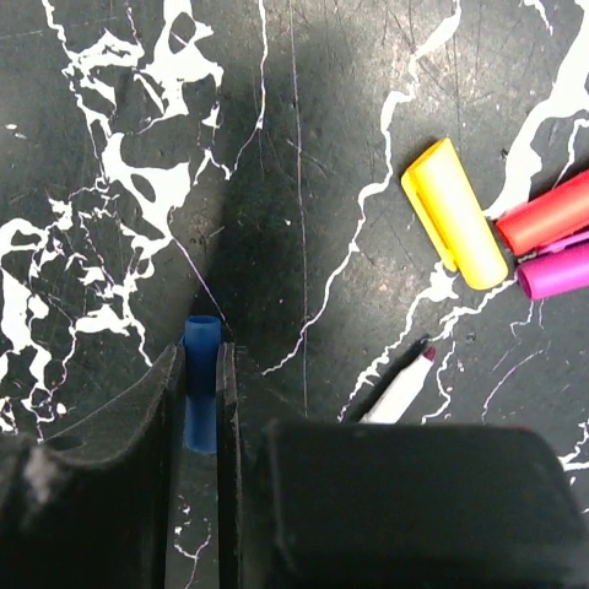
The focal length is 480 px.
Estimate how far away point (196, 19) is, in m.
0.12
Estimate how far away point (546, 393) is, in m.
0.15
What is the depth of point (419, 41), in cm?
11.8
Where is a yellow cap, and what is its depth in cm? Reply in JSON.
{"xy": [435, 183], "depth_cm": 12.2}
